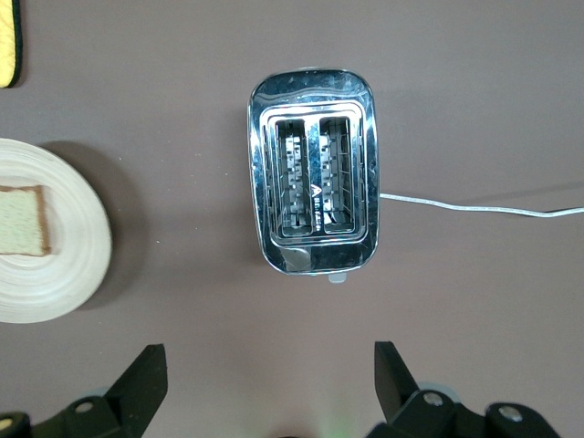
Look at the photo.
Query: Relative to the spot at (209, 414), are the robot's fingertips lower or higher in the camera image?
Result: Higher
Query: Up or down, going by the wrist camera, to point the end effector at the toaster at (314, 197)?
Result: Up
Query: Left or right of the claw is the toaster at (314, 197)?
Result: Right
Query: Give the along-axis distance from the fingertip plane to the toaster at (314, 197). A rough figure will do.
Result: Approx. 28 cm
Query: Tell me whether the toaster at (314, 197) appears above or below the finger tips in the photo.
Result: Above
